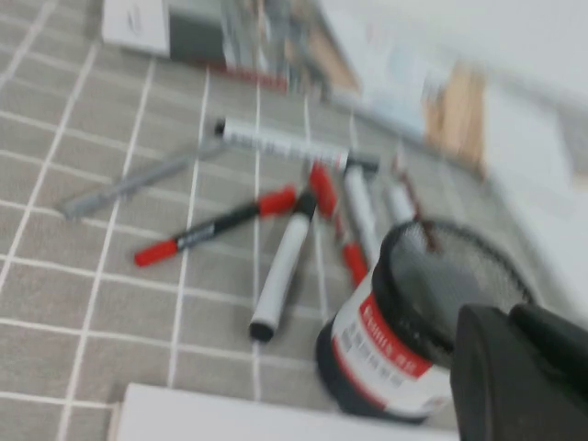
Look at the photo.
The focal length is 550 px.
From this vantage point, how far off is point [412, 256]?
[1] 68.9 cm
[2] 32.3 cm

2

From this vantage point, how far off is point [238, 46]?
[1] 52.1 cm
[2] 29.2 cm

1

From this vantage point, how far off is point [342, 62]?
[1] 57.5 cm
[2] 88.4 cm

1

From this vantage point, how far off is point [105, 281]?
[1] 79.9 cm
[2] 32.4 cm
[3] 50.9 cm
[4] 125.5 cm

2

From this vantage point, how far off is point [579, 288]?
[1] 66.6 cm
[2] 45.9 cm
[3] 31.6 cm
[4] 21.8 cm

2

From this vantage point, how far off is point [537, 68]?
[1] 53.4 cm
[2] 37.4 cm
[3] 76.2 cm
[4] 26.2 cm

3

